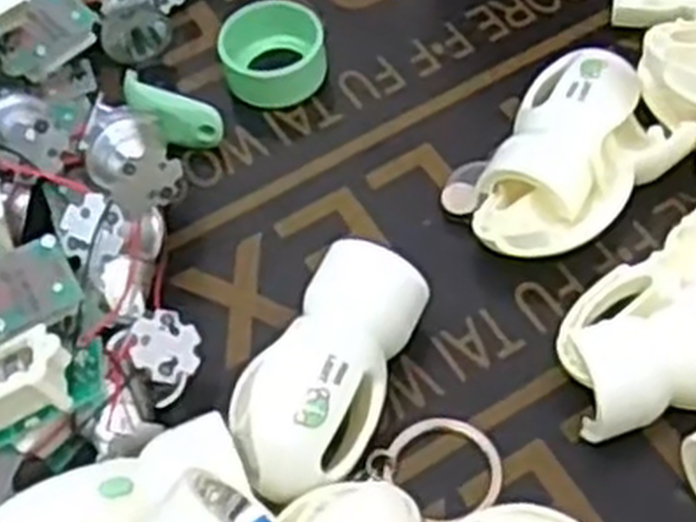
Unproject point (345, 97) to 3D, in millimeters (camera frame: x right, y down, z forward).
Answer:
(-1, -52, 361)

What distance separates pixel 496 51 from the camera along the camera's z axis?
365mm

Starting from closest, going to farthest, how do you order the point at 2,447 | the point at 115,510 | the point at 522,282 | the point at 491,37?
1. the point at 115,510
2. the point at 2,447
3. the point at 522,282
4. the point at 491,37

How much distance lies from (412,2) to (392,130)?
0.06 meters

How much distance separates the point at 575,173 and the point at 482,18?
0.08 m

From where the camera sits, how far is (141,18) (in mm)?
375

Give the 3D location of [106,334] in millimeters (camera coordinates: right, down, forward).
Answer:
(-63, 19, 299)

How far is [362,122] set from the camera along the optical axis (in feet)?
1.17

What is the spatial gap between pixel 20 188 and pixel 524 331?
147 mm

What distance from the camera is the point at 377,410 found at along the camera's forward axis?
0.938 feet

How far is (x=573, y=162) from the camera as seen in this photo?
0.32m

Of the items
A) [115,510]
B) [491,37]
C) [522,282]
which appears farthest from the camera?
[491,37]

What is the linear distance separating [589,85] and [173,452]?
6.26 inches

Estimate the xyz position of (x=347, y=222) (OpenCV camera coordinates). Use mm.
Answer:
(0, -12, 336)

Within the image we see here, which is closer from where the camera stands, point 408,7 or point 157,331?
point 157,331

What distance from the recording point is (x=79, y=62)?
35.8cm

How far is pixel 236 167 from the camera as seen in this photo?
350 mm

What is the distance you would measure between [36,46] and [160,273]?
0.08 meters

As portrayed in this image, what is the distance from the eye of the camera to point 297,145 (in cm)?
35.4

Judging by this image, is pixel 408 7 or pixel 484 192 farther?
pixel 408 7

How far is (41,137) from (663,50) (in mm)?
176

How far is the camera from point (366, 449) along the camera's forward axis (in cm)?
28.5

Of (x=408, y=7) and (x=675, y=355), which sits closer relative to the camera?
(x=675, y=355)
